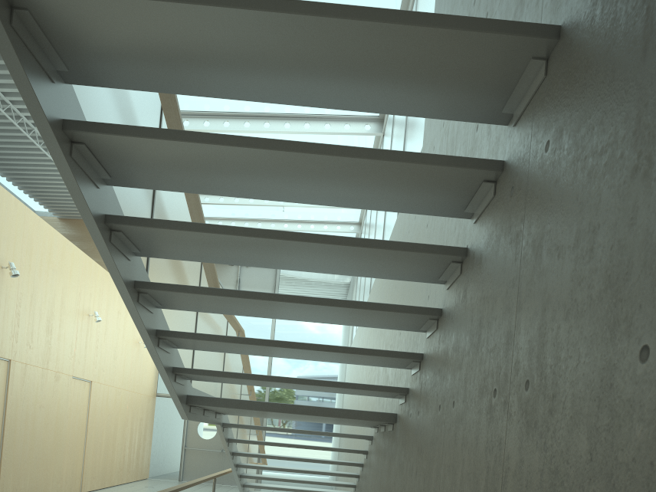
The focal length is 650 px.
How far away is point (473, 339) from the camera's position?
245 cm

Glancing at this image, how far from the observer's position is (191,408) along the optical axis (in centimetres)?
469

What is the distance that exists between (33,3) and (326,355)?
2.33 metres

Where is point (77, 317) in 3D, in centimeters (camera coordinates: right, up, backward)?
(-416, -117, -1091)

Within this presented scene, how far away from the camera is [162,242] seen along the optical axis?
302 cm

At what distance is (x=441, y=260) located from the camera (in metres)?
2.90

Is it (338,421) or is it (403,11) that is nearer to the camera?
(403,11)

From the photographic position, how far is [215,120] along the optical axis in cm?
1061

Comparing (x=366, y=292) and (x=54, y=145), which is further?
(x=366, y=292)

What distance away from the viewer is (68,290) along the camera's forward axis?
34.6 ft

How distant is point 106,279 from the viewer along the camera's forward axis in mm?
12357

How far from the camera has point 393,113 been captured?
2429 mm

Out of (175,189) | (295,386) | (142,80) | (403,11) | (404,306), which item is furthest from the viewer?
(295,386)

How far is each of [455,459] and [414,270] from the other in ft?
3.13

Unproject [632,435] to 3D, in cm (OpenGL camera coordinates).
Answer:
(54, -32, -110)

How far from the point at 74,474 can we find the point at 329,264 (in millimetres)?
9592

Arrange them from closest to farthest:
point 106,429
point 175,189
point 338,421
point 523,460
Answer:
point 523,460, point 175,189, point 338,421, point 106,429

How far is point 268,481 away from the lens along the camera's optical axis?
15.5m

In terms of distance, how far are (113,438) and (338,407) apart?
5.72 metres

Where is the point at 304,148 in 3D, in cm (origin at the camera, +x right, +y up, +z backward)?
(-8, 32, -241)

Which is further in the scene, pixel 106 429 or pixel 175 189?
pixel 106 429

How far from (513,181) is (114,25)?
50.4 inches

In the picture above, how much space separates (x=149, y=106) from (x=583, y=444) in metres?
2.88
